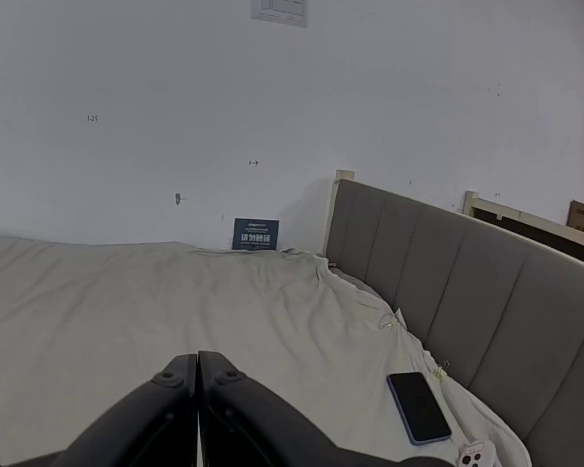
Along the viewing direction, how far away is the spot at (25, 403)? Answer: 0.306 meters
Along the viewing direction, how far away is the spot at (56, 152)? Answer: 0.898 meters
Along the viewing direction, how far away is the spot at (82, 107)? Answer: 0.889 meters
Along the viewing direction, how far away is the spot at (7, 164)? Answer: 0.833 meters
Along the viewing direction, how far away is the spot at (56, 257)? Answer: 0.790 meters
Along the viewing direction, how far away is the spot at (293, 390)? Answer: 0.506 meters
